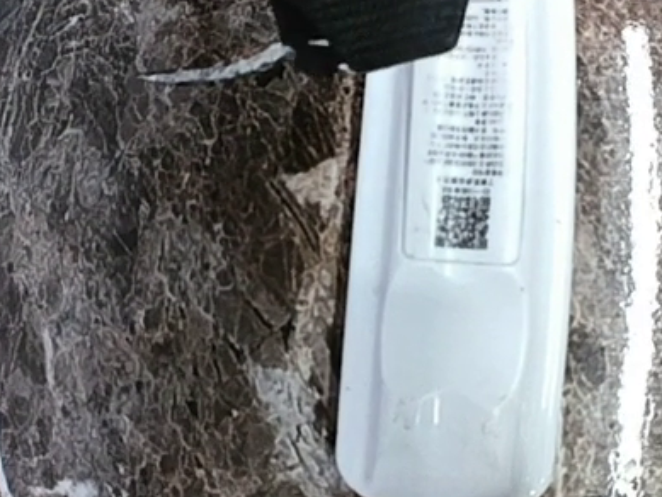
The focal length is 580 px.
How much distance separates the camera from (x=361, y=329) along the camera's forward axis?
0.404 ft

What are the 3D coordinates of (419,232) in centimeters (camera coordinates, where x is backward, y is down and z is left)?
(-11.8, -0.3, -1.8)

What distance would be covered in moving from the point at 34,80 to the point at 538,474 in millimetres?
185

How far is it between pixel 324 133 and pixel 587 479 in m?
0.109

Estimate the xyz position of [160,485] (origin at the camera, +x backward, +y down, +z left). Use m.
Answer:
(-0.150, 0.066, 0.048)

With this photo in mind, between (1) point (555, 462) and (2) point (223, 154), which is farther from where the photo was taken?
(2) point (223, 154)

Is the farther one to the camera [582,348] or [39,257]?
[39,257]

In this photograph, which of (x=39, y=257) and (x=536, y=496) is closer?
(x=536, y=496)

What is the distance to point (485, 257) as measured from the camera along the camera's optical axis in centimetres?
11.4

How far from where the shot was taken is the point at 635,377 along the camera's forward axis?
0.409ft

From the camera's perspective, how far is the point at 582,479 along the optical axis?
0.412ft

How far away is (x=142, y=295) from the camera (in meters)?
0.155

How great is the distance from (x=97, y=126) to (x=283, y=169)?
0.062m

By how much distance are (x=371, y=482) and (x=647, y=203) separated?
0.303ft

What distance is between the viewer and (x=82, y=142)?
0.164m

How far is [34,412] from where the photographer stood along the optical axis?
161mm

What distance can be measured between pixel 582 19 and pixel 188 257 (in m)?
0.122

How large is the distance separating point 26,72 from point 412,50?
15.7cm

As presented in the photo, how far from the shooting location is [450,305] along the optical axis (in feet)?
0.379

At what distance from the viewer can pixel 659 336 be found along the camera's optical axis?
124 mm

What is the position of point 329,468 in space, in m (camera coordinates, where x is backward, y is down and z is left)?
(-0.140, 0.055, 0.001)
